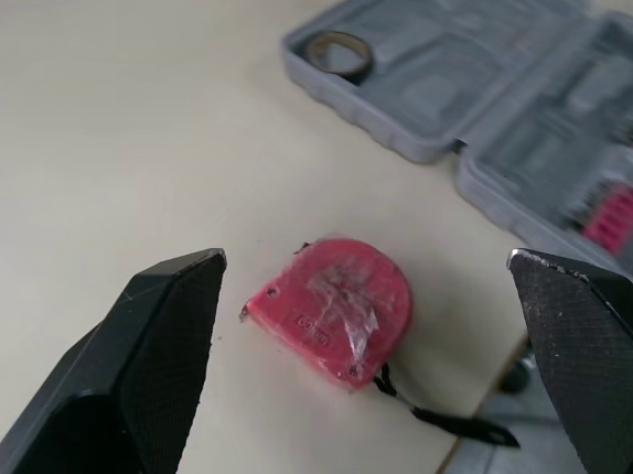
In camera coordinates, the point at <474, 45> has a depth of 0.284 meters.
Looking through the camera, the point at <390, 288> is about 0.183 meters away.
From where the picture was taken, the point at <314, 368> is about 0.182 meters away.
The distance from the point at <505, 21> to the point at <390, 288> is 0.233 meters.
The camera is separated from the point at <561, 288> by 0.080 meters.
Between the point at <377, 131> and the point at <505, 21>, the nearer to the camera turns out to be the point at <377, 131>.
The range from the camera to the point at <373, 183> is 0.229 meters.
